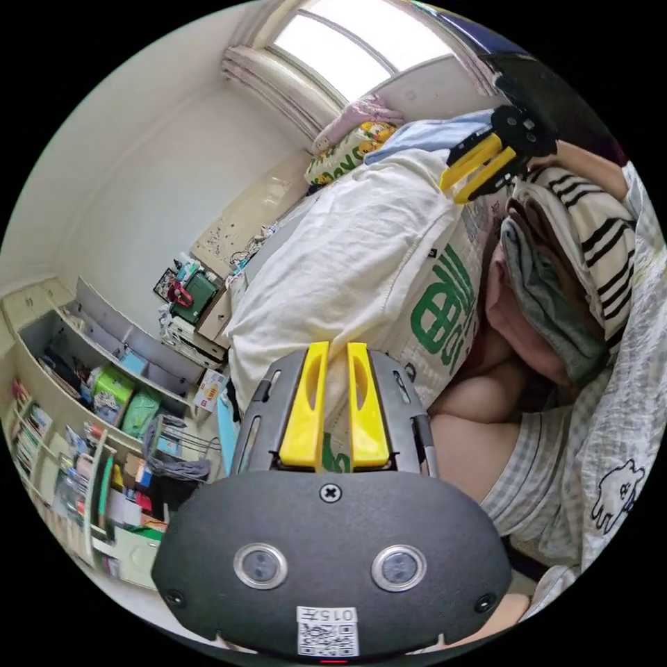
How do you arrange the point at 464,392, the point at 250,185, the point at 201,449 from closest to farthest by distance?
the point at 464,392, the point at 201,449, the point at 250,185

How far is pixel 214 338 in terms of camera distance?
2391 mm

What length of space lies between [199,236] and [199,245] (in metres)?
0.16

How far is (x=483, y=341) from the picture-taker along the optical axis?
0.52 m

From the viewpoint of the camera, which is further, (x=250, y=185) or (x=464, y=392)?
(x=250, y=185)

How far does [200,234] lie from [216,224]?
12.05 inches

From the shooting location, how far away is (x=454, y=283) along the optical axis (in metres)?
0.33

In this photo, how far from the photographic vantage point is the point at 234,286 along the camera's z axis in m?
1.72

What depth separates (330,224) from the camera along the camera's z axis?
38.5 cm

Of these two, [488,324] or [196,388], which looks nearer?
[488,324]

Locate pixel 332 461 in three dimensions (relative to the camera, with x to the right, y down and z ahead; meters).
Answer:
(-0.003, 0.174, 0.246)

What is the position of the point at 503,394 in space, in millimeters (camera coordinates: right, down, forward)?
(446, 147, 388)

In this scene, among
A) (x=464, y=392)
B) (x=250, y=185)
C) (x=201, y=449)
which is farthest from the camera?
(x=250, y=185)

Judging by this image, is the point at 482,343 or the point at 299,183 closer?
the point at 482,343

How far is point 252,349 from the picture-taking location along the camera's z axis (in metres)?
0.31

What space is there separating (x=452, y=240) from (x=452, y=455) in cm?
45.3

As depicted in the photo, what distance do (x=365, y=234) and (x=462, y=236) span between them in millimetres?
232

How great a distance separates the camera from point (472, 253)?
1.176ft

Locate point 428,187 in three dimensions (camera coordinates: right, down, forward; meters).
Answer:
(0.207, -0.336, 0.325)

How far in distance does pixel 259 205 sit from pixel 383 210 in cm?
336.3

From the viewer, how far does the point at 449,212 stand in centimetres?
29.4

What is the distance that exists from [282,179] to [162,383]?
4.30 m

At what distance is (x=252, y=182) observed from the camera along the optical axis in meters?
2.49
